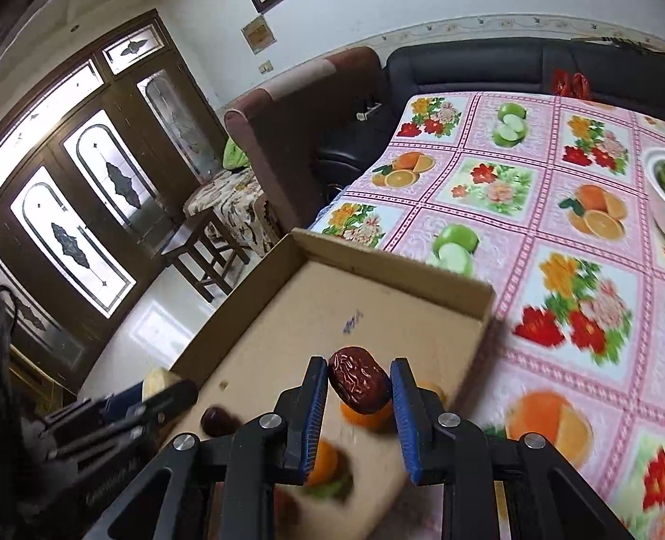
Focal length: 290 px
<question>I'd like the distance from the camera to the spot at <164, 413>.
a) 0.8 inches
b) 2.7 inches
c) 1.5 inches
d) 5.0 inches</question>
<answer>d)</answer>
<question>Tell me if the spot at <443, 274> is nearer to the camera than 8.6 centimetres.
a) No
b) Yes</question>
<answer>a)</answer>
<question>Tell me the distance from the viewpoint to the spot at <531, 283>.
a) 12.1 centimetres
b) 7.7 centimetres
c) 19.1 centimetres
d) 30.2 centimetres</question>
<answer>c)</answer>
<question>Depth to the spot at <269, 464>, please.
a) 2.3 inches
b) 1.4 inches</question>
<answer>a)</answer>
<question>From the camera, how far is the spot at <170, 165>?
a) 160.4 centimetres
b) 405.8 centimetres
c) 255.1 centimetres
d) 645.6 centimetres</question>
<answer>c)</answer>
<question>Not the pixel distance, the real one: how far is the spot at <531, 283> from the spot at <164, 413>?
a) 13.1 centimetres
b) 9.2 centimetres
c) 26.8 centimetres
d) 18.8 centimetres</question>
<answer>c)</answer>
